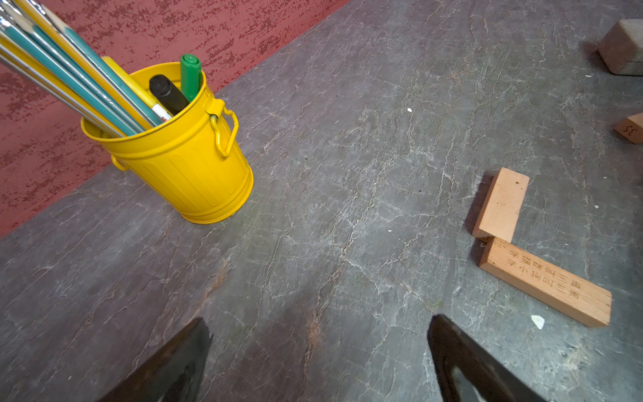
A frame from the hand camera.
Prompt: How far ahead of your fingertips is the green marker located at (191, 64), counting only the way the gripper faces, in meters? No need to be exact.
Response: Approximately 0.14 meters

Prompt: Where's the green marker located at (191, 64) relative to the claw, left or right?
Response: Left

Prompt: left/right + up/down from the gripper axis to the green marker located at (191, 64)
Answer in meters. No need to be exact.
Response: Left 0.10 meters; up 0.10 meters

